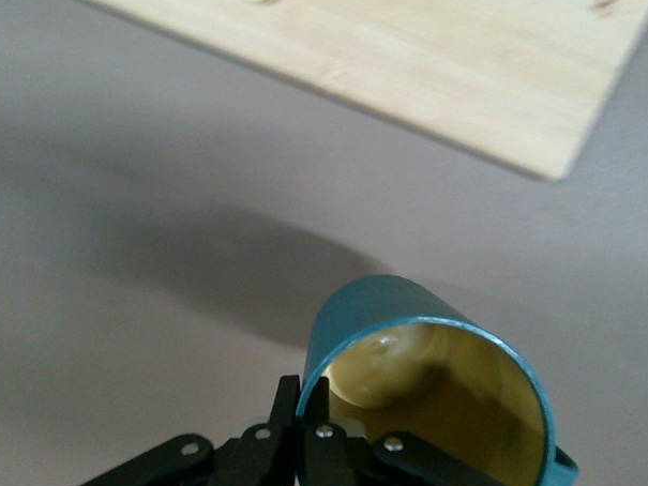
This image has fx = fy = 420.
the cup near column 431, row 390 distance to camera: 0.21 m
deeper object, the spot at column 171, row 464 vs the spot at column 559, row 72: the spot at column 559, row 72
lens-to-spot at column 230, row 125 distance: 0.26 m
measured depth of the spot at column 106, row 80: 0.26 m
